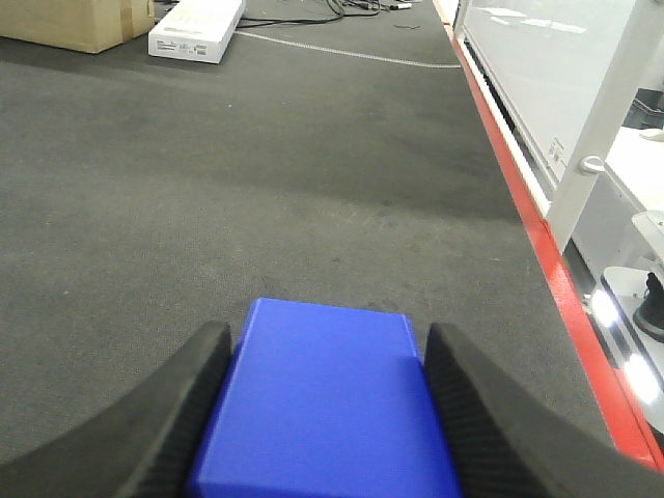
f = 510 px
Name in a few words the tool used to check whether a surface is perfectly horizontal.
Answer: A spirit level
Can you tell how far the spot at pixel (x=440, y=119) is from the camera? I need it in mm.
Answer: 958 mm.
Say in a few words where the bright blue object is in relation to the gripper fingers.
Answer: Between the two fingers
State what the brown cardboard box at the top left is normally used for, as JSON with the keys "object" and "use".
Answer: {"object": "cardboard box", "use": "storing or shipping items"}
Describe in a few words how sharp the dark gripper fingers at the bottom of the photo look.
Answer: Blurry and out of focus
What's the depth of the spot at pixel (x=499, y=88) in this frame? I need it in mm.
Answer: 1097 mm.
